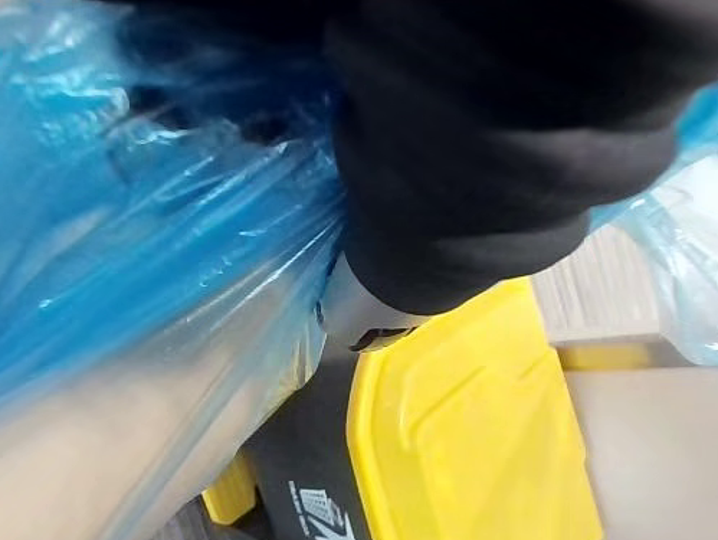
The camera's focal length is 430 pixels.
The point at x=648, y=366 or the point at x=497, y=241: which one is nearer the camera? Use a full sentence.
Between the point at x=648, y=366 and the point at x=497, y=241, the lens is nearest to the point at x=497, y=241.
Depth-wise, how much farther is the point at x=464, y=367 than the point at x=459, y=126, in cm? Use a full sentence.
Along the optical axis, the point at x=464, y=367 lies beyond the point at x=459, y=126 by 33.1 cm.
So how far away from us is the point at x=429, y=157 in this picture, in cm? Use a full sentence.
The distance between the lens and the point at x=429, y=157 is 6.2 cm.
How far are the point at x=508, y=75 and the point at x=648, y=366 from each other, in cm? Use a full sentence.
Measured in 3D, the distance from the point at x=508, y=75 to the point at x=648, y=366 is 58.5 cm.
Not the pixel distance, the real one: how far is the point at x=459, y=126 from the point at x=442, y=246, in cm? Use a full sentence.
The distance from the point at x=459, y=126 to the point at x=442, y=246 is 2.4 cm.
